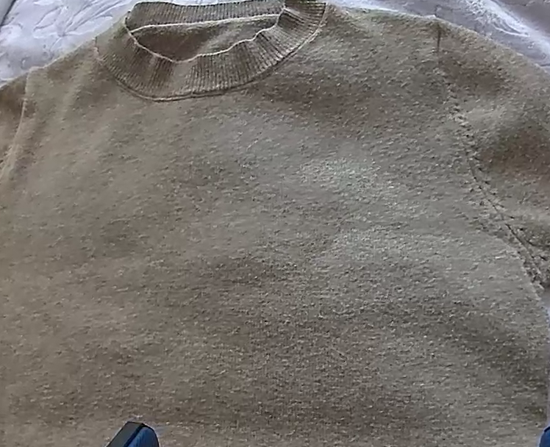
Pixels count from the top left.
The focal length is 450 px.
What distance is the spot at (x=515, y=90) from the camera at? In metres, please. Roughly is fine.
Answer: 0.26 metres
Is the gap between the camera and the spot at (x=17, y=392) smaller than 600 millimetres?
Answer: yep
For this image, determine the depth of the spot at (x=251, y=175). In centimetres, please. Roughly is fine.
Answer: 28 centimetres
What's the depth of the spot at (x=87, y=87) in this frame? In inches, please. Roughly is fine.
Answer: 13 inches
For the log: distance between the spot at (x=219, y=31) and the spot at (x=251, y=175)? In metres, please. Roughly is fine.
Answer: 0.12 metres
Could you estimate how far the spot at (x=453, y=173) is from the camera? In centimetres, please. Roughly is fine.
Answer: 26 centimetres
